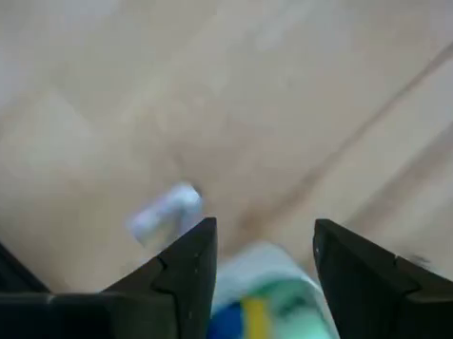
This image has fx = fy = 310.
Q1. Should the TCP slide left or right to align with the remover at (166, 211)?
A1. Confirmed: left.

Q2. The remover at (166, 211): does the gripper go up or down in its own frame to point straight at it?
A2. Move the gripper down.

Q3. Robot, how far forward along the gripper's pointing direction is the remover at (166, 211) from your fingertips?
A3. Looks like 4.8 in.

